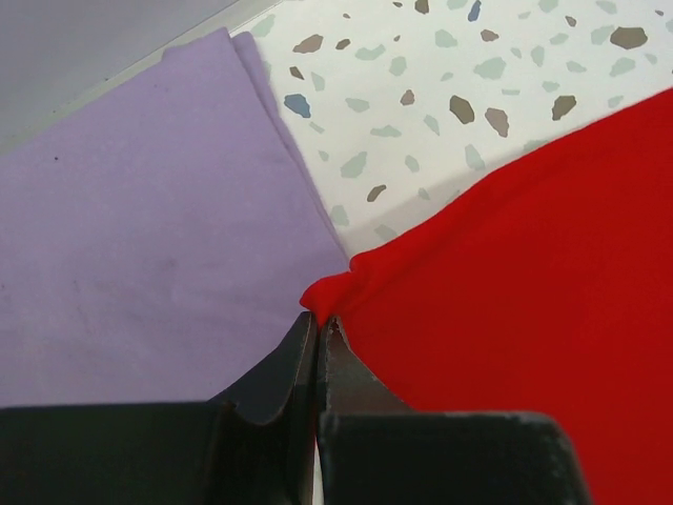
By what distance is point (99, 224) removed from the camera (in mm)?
236

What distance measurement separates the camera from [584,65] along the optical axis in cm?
25.0

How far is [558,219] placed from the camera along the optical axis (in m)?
0.220

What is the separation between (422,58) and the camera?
261mm

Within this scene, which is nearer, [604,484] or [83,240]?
[604,484]

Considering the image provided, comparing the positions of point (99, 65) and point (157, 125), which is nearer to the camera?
point (157, 125)

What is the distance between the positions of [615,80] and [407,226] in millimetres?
156

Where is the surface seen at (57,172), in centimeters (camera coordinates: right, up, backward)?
(-17.2, 5.0, -24.4)

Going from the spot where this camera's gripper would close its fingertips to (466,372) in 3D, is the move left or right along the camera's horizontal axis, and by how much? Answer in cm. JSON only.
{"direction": "right", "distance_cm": 7.0}

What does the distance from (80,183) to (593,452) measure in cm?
31.4

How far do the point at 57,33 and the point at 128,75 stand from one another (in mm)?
46

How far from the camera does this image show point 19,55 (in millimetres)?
249

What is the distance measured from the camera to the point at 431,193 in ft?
0.805

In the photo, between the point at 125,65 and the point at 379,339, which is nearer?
the point at 379,339

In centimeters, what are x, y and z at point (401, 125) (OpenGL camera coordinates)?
(3.6, 8.1, -25.4)

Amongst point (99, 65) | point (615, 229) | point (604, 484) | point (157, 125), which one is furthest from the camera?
point (99, 65)

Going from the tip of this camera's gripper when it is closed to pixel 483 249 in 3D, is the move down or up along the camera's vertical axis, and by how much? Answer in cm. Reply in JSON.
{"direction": "up", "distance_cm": 2.8}

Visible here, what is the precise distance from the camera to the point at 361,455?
0.102ft

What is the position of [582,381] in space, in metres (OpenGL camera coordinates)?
(0.120, -0.063, -0.203)

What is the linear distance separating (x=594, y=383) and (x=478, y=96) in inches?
6.90

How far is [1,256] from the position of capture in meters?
0.240

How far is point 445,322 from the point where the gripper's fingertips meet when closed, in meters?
0.089

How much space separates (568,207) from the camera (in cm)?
22.2

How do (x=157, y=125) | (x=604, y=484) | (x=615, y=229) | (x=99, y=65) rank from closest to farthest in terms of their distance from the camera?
(x=604, y=484) → (x=615, y=229) → (x=157, y=125) → (x=99, y=65)

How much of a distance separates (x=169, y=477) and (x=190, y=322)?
0.667 ft

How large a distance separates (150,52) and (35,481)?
1.076 ft

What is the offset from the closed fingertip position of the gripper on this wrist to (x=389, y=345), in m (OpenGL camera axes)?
(0.032, -0.022, -0.062)
